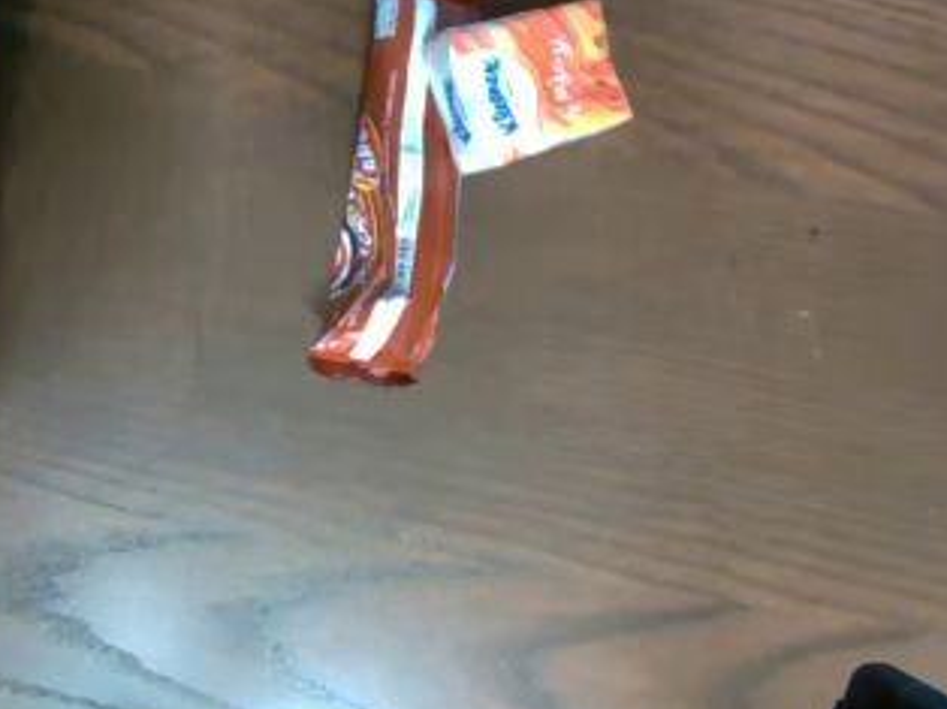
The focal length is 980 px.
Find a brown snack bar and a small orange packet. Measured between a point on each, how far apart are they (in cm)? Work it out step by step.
Brown snack bar: at (399, 215), depth ≈ 37.6 cm
Small orange packet: at (526, 89), depth ≈ 36.4 cm
Difference across the image ≈ 6.5 cm
Depth difference = 37.6 - 36.4 = 1.2 cm
Distance = sqrt(difference across the image^2 + depth difference^2) = sqrt(6.5^2 + 1.2^2) = 6.6 cm
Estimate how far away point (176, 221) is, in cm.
40.3
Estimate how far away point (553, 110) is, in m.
0.370
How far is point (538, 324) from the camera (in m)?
0.413
